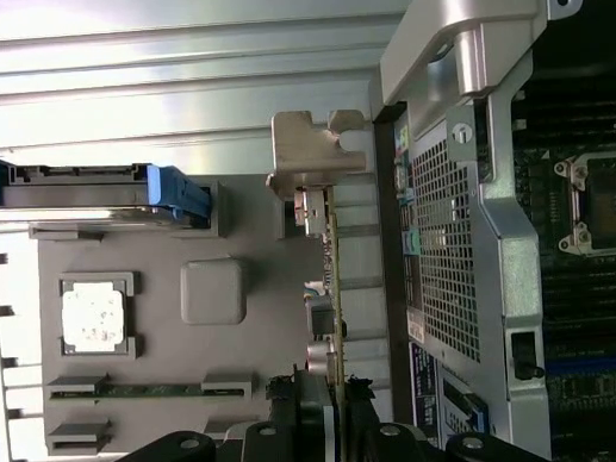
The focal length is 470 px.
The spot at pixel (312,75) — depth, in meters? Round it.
It's roughly 0.36m from the lens.
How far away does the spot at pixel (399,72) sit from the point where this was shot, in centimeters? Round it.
Its depth is about 27cm.
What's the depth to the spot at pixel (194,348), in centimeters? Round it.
About 34cm.
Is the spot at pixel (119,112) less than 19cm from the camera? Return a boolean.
False
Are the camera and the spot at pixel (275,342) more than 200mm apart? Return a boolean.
True
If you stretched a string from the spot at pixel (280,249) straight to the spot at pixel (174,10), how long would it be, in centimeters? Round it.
They're about 20cm apart.
